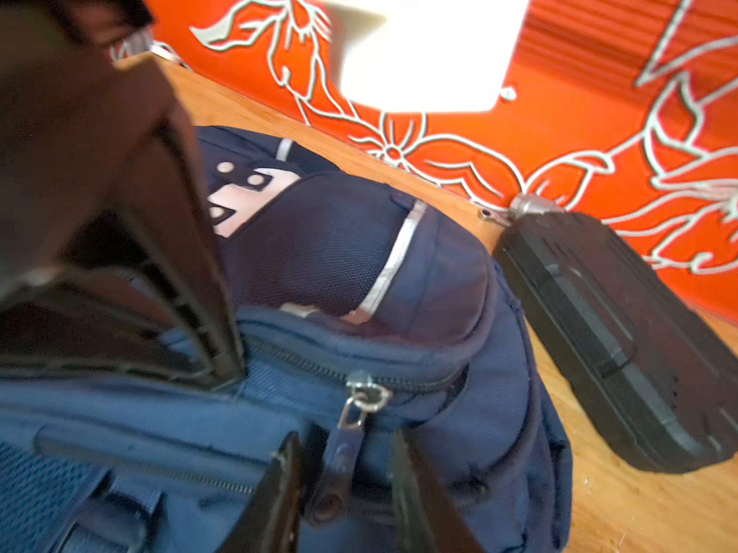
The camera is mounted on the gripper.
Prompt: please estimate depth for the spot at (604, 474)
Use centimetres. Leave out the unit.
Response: 28.8

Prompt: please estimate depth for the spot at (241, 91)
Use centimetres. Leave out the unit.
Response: 53.8

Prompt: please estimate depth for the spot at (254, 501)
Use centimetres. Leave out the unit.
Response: 6.6

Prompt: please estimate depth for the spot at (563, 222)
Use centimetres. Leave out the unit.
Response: 37.6

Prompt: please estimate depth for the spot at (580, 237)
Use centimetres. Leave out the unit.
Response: 36.8

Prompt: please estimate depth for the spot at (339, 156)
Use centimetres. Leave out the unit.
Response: 48.2

